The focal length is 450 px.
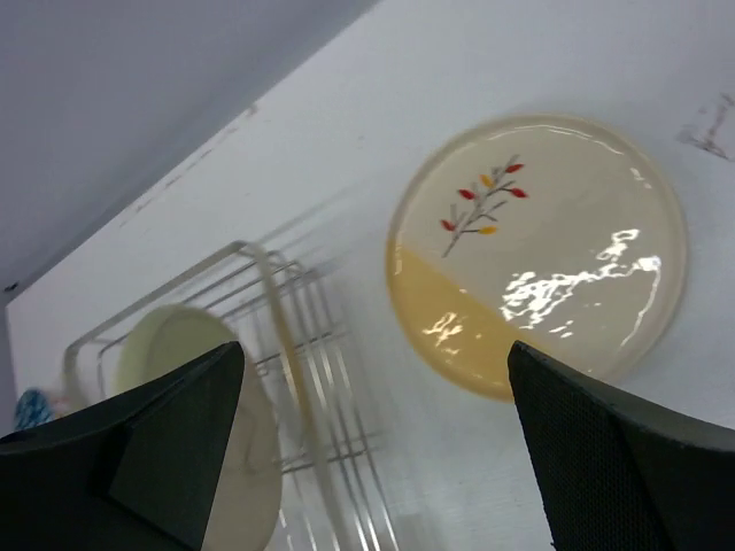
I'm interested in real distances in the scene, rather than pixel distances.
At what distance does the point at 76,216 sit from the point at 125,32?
367 millimetres

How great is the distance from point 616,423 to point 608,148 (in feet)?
0.960

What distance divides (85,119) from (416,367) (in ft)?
1.457

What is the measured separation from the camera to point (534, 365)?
0.403 feet

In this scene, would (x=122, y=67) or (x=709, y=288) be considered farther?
(x=122, y=67)

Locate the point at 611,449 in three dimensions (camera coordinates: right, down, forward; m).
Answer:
(0.043, 0.030, 0.082)

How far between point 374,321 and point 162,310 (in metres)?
0.178

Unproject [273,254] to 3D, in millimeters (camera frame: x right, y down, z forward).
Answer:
(-109, -30, 482)

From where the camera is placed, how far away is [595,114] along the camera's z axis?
329 millimetres

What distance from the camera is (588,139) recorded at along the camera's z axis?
1.062ft

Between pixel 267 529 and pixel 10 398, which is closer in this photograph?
pixel 267 529

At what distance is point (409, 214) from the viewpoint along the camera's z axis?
378mm

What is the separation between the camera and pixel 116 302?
2.060ft

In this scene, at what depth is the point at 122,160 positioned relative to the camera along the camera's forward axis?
57.4cm

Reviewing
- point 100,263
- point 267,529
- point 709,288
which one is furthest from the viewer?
point 100,263

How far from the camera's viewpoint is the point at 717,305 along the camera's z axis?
28.7 centimetres

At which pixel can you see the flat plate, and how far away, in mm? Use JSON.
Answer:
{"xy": [541, 253], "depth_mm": 327}

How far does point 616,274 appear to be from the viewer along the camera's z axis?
30.6cm
